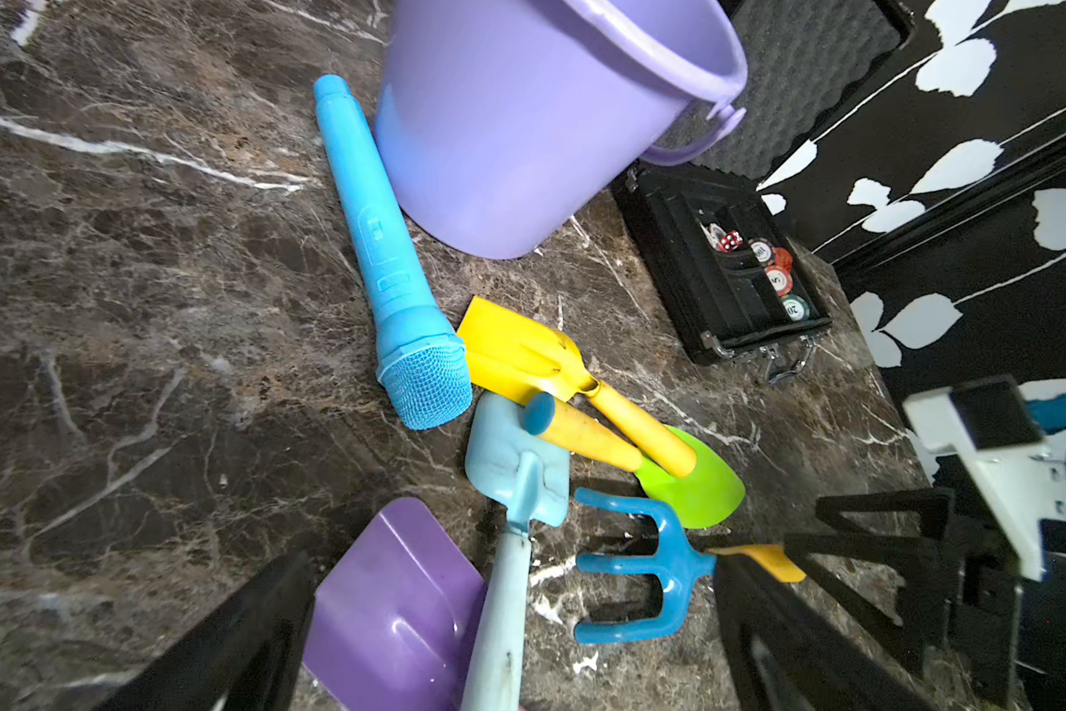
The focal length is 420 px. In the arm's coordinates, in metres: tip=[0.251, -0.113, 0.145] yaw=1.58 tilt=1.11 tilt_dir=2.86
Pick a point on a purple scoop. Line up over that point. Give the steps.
Purple scoop: at (399, 598)
Spot straight below the gripper: (373, 592)
Error right in the picture ~ 0.013 m
Error up in the picture ~ -0.002 m
Picture right, in the arm's axes = (cos(yaw), sin(yaw)) = (cos(1.58), sin(1.58)) = (-0.009, 1.000)
Picture up, in the arm's axes = (-sin(yaw), cos(yaw)) = (-1.000, -0.009)
Move = error right * picture right + error up * picture up = 0.013 * (-0.009, 1.000) + (-0.002) * (-1.000, -0.009) = (0.002, 0.013) m
New position = tip + move = (0.251, -0.113) + (0.002, 0.013) = (0.253, -0.100) m
Length of the move = sqrt(0.002**2 + 0.013**2) = 0.013 m
Lined up before the move (within 0.02 m)? 0.013 < 0.02, so yes
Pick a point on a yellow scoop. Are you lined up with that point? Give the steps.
Yellow scoop: at (523, 358)
Spot straight below the gripper: (373, 592)
Error right in the picture ~ 0.072 m
Error up in the picture ~ 0.124 m
Picture right, in the arm's axes = (cos(yaw), sin(yaw)) = (cos(1.58), sin(1.58)) = (-0.009, 1.000)
Picture up, in the arm's axes = (-sin(yaw), cos(yaw)) = (-1.000, -0.009)
Move = error right * picture right + error up * picture up = 0.072 * (-0.009, 1.000) + 0.124 * (-1.000, -0.009) = (-0.125, 0.071) m
New position = tip + move = (0.251, -0.113) + (-0.125, 0.071) = (0.126, -0.042) m
Length of the move = sqrt((-0.125)**2 + 0.071**2) = 0.144 m
Lined up (within 0.02 m)? 0.144 >= 0.02, so no
